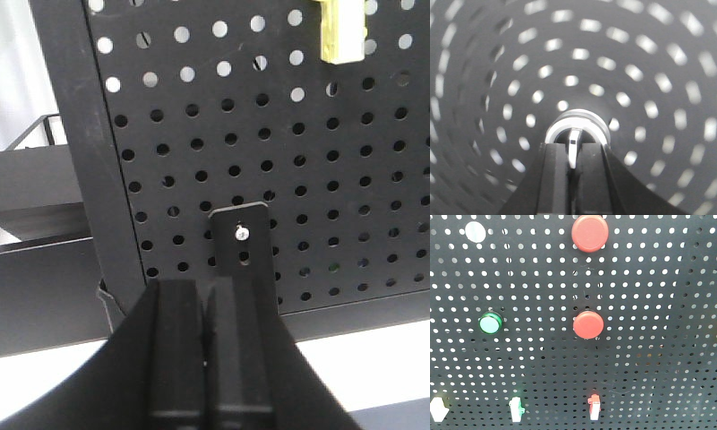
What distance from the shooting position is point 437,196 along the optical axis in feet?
0.569

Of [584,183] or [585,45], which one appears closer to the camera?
[584,183]

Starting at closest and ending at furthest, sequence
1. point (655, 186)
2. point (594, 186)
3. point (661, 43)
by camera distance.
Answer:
point (594, 186), point (661, 43), point (655, 186)

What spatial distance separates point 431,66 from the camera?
0.146 meters

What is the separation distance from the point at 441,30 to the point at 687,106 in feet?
0.483

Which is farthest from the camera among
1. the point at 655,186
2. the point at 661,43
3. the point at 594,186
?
the point at 655,186

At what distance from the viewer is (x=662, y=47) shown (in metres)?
0.126

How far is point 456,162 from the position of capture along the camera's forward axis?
15.9cm

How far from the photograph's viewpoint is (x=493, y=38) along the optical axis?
0.137 meters

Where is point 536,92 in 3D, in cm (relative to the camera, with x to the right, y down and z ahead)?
(-2.3, -0.9, 14.4)

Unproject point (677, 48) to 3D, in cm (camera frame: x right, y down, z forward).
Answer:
(5.5, -3.1, 12.5)

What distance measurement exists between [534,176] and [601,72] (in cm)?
7.5

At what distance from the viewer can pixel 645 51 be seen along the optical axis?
12.8cm

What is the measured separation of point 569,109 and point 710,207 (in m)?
0.101

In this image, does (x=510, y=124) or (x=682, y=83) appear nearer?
(x=682, y=83)

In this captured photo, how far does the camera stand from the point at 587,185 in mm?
82

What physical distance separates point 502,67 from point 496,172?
2.70 inches

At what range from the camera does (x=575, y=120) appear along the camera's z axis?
0.402 feet

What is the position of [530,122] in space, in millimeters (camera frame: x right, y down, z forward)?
(-27, 9, 149)

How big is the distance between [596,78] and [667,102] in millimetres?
42

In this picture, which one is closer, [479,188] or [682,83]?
[682,83]

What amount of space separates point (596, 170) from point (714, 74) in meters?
0.083

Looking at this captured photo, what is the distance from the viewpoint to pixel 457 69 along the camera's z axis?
14.5cm
